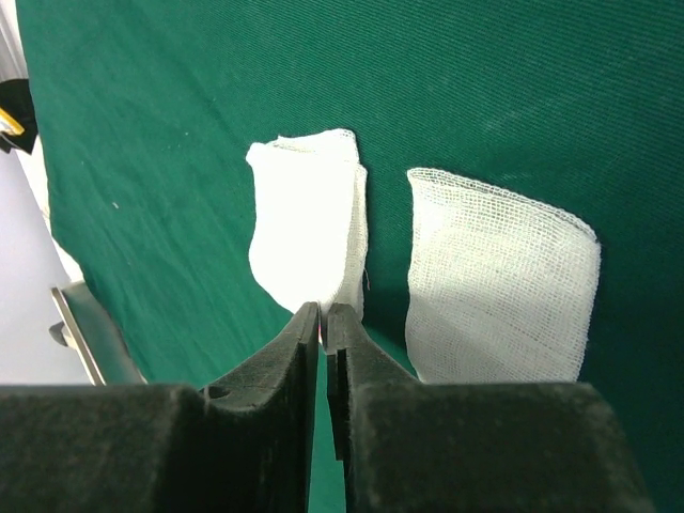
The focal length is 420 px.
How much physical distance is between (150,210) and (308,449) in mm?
220

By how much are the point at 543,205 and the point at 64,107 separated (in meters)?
0.37

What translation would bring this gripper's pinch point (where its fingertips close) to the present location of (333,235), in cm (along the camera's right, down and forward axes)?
(0.4, -2.6, -1.3)

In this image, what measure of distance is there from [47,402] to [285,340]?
72mm

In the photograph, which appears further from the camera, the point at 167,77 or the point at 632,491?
the point at 167,77

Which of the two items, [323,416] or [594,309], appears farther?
[323,416]

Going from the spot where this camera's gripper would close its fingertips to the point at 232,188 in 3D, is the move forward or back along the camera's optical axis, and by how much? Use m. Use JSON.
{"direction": "forward", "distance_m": 0.036}

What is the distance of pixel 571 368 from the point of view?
0.10 meters

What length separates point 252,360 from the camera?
9.1 cm

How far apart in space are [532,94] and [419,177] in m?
0.03

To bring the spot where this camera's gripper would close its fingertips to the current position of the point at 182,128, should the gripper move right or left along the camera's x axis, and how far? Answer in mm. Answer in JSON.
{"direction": "left", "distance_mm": 71}

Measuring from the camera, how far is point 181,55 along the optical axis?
0.582 ft

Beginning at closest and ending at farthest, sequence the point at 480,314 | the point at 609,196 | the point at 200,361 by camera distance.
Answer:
the point at 609,196
the point at 480,314
the point at 200,361

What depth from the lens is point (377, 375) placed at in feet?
0.27

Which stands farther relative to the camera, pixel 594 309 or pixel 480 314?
pixel 480 314

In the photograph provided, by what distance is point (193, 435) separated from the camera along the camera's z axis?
0.04 m

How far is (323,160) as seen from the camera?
0.427ft

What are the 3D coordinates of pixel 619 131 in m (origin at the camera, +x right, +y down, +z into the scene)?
(0.049, -0.023, 0.074)

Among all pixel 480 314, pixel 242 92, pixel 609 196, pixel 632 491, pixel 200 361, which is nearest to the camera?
pixel 632 491

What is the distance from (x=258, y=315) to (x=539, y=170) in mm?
160

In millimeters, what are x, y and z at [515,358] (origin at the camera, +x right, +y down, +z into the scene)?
(44, 26, 107)

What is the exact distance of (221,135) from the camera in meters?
0.18

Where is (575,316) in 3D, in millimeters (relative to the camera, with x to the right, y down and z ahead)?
(51, 13, 92)

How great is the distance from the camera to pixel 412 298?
12.8 cm

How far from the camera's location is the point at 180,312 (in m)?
0.31

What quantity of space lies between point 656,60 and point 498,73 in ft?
0.09

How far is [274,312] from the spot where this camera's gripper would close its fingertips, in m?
0.06
